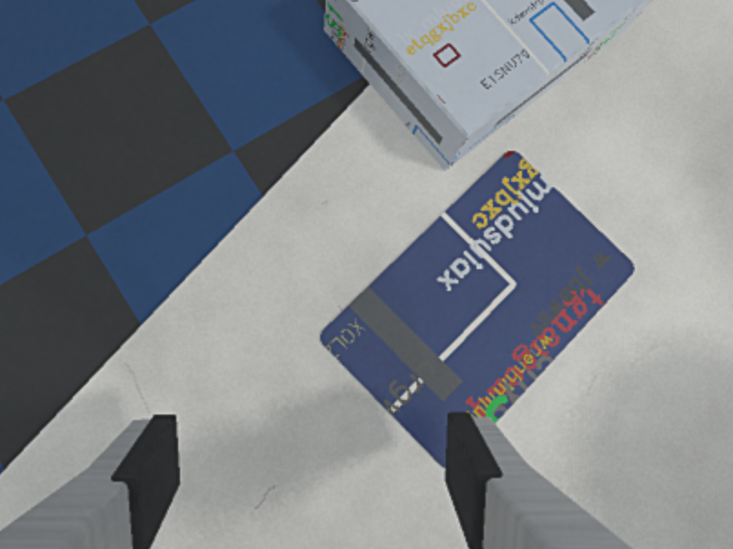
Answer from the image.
Distance from the fingertips to the box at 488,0: 0.131 m.
Lining the jaws up with the card requires a translation of 0.048 m to the right and 0.025 m up.
The lateral offset of the point at 419,411 from the gripper fingertips is 0.029 m to the right.
Along the gripper's pointing direction, the point at 419,411 lies ahead of the fingertips by 0.028 m.
